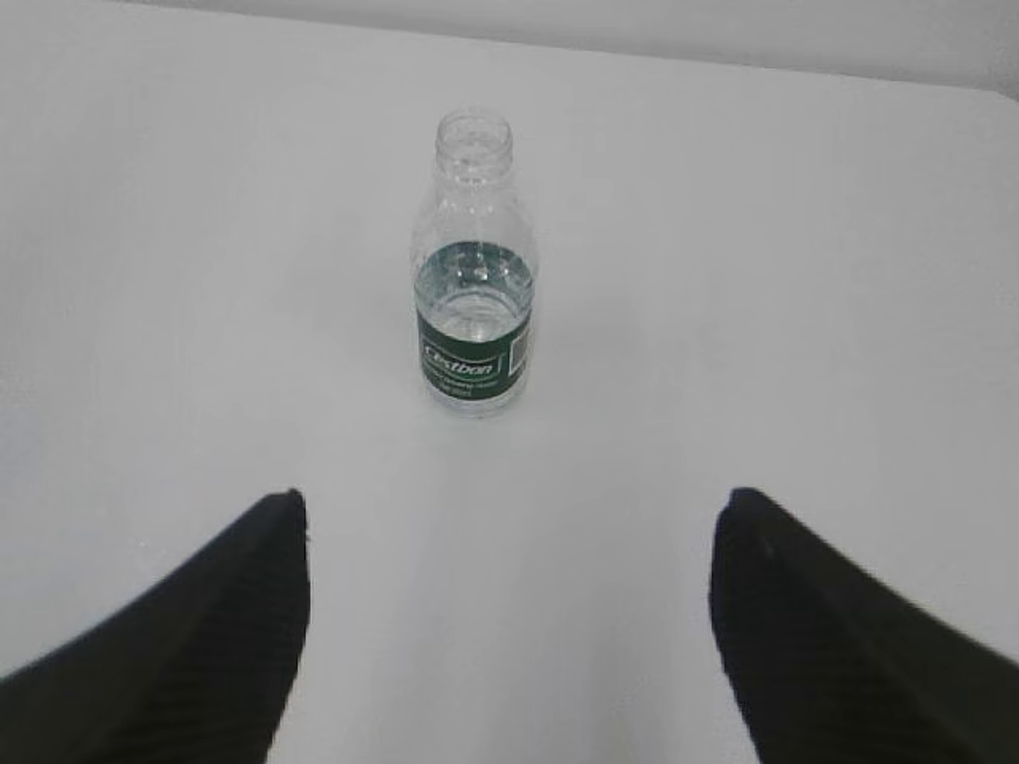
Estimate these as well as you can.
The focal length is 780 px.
Width-wise, the bottle @ x=472, y=247 comes in at 5.4 cm.
The real-world distance between the bottle @ x=472, y=247 and the green label @ x=465, y=370 is approximately 7.2 cm.
Seen from the camera, the green label @ x=465, y=370 lies at a depth of 37.5 cm.
